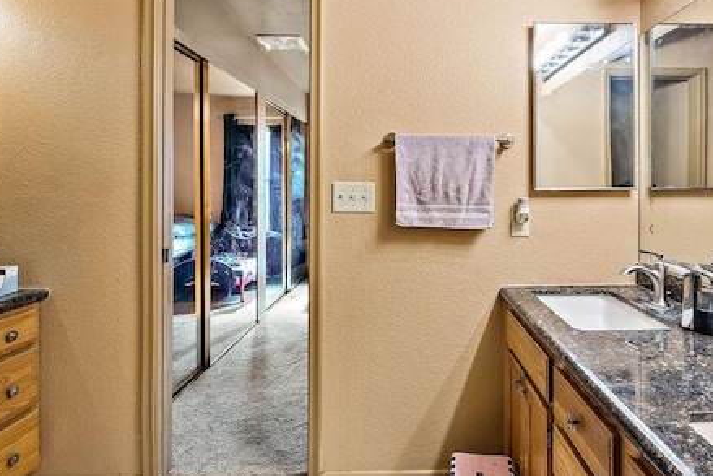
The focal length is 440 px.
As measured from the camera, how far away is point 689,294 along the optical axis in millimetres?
1165

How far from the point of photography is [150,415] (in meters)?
1.92

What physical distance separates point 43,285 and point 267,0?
2.12 m

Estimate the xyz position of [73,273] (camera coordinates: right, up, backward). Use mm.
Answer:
(-1095, -130, -1923)

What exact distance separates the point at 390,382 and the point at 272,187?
3.02 m

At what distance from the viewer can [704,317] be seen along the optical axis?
110cm

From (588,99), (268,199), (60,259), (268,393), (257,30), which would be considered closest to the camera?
(588,99)

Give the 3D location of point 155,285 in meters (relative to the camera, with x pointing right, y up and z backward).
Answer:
(-0.78, -0.18, -1.88)

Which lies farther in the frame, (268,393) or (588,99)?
(268,393)

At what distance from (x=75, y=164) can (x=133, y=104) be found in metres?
0.33

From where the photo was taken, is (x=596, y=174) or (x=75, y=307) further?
(x=75, y=307)

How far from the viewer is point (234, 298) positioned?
14.1 ft

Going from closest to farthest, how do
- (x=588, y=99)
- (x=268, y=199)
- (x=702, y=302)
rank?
1. (x=702, y=302)
2. (x=588, y=99)
3. (x=268, y=199)

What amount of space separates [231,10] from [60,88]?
1.66m

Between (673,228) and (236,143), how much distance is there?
344 centimetres

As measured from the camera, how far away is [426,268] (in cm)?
177

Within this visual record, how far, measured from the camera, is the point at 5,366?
1787 millimetres

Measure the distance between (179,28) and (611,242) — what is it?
2.50 metres

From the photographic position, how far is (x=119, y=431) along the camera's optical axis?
1956mm

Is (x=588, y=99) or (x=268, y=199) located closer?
(x=588, y=99)

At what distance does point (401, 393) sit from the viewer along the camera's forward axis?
182 centimetres

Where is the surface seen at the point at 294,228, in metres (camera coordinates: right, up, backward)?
(-0.69, 0.13, -5.33)

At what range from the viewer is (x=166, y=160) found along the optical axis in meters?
1.91
